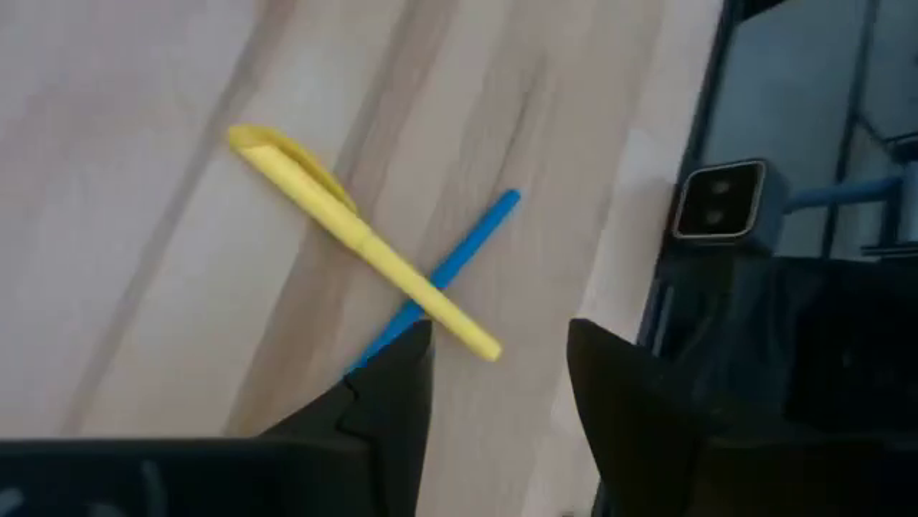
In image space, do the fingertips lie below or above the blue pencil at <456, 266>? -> below
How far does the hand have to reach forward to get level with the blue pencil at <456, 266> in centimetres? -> 10.8 centimeters
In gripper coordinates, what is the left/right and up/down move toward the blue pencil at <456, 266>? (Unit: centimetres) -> left: 1.3 centimeters and down: 2.1 centimeters
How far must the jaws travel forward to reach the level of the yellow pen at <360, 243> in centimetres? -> 8.1 centimeters
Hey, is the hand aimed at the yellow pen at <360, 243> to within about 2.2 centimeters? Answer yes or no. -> no
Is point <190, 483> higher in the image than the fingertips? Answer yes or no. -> no
